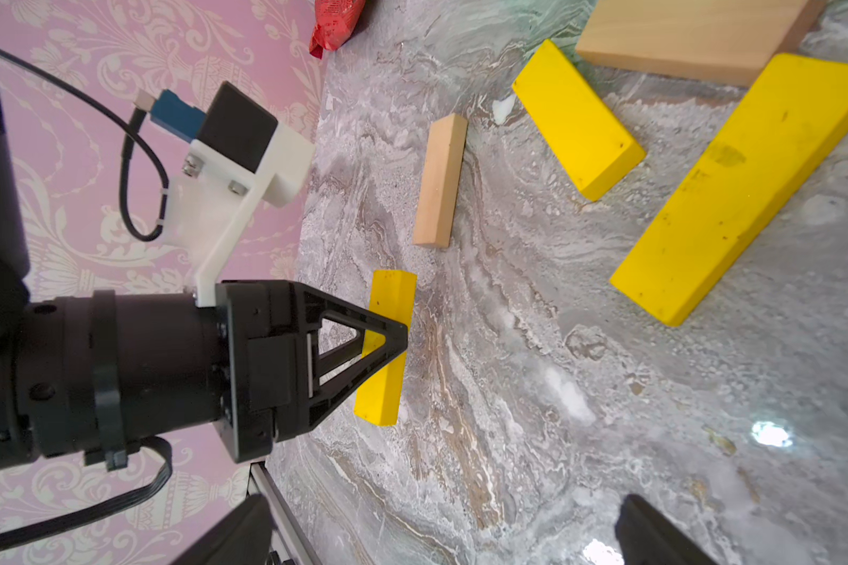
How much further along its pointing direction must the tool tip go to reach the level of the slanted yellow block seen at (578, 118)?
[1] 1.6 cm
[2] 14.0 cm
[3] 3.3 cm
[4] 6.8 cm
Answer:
[2]
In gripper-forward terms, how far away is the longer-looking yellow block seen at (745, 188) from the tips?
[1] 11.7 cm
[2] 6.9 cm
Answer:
[2]
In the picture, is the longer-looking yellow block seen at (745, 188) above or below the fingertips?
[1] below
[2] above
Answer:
[2]
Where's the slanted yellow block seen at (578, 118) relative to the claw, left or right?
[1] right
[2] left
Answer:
[1]
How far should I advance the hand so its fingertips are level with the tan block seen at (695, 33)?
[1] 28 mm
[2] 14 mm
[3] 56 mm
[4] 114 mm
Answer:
[4]
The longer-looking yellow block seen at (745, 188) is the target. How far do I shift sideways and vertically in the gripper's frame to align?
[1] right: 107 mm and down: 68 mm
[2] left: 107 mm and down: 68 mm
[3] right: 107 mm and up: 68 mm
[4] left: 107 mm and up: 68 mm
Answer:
[3]
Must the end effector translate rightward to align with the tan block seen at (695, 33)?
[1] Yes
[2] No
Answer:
[1]
